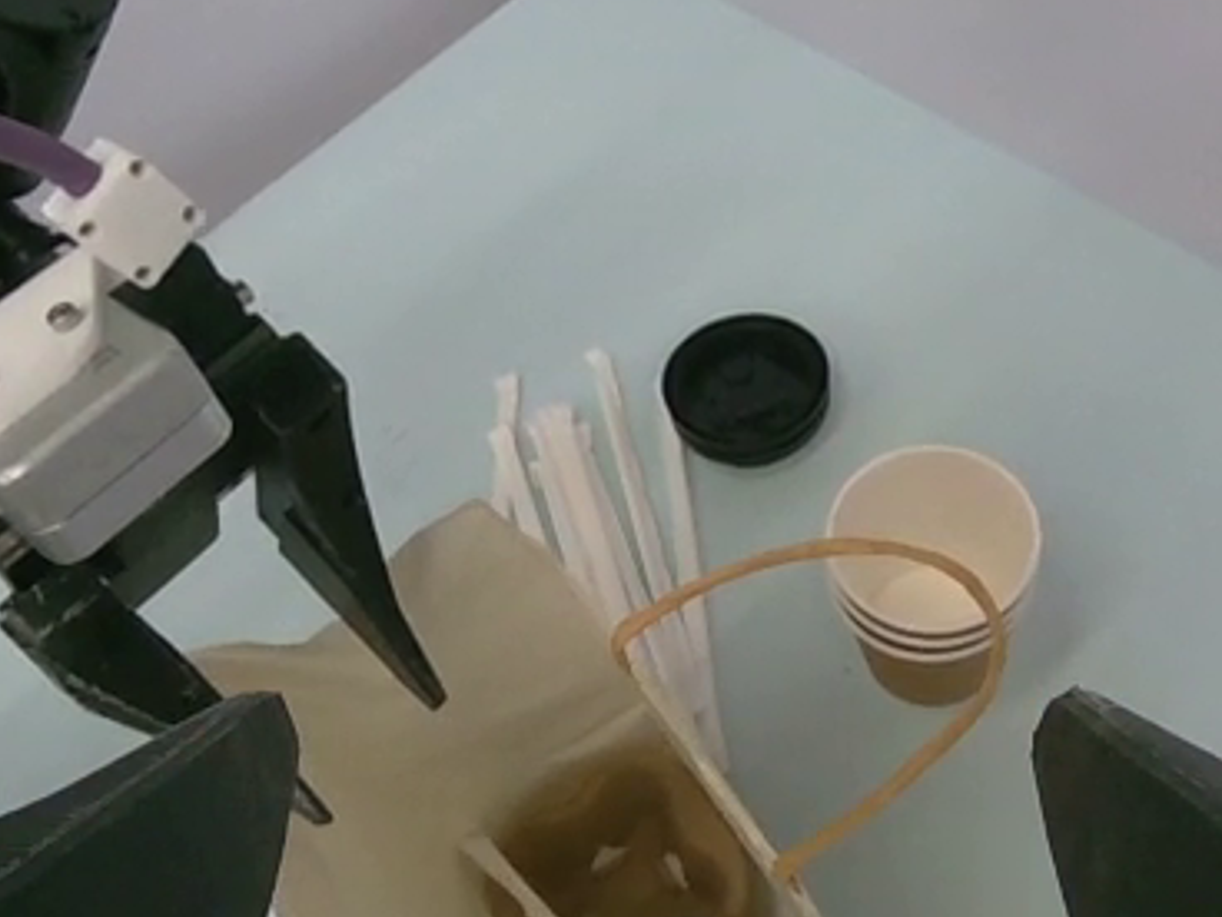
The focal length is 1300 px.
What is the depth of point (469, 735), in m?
0.519
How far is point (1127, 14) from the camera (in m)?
0.641
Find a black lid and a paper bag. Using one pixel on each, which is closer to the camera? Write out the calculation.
Black lid: at (748, 373), depth ~ 72.5 cm
Paper bag: at (396, 892), depth ~ 46.3 cm
Compare the depths: 46.3 < 72.5
Closer: paper bag
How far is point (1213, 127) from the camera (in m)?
0.649
